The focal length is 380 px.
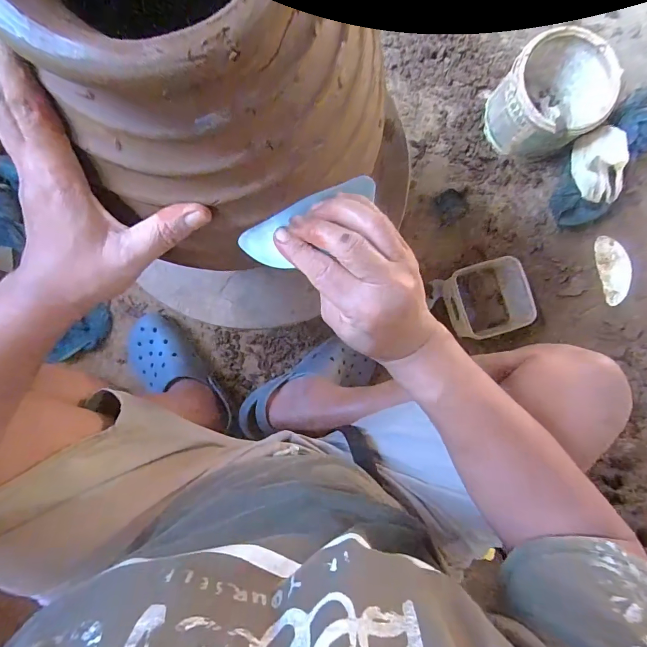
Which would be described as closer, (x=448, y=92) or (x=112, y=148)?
(x=112, y=148)

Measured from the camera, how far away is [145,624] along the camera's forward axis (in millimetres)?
193

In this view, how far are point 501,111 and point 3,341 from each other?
2.641ft

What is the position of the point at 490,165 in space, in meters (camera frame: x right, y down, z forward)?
(0.329, -0.311, 0.754)

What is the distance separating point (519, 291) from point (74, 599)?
0.734 metres

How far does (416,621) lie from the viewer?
0.217 metres

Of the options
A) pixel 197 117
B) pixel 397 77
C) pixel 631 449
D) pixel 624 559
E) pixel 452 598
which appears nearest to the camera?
pixel 197 117

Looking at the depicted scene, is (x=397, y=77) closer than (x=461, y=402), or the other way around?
(x=461, y=402)

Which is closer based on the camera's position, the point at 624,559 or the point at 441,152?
the point at 624,559

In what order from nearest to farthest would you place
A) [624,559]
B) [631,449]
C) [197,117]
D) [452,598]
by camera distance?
1. [197,117]
2. [452,598]
3. [624,559]
4. [631,449]

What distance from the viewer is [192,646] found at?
0.189 m

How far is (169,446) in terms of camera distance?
17.31 inches

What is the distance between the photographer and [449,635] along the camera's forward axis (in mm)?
214

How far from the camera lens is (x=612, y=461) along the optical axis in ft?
2.217

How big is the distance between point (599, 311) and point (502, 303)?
0.667 ft

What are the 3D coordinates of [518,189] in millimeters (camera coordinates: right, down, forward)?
(388, -267, 764)

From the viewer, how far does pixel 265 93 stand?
0.716ft

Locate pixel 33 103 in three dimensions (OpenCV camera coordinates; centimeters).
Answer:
(-16.2, -12.2, 21.3)

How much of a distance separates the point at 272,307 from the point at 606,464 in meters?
0.659

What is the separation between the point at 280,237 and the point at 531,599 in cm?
30.3

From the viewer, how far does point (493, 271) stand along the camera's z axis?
0.752m

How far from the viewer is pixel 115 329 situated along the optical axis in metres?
0.731

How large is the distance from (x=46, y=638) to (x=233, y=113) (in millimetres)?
296
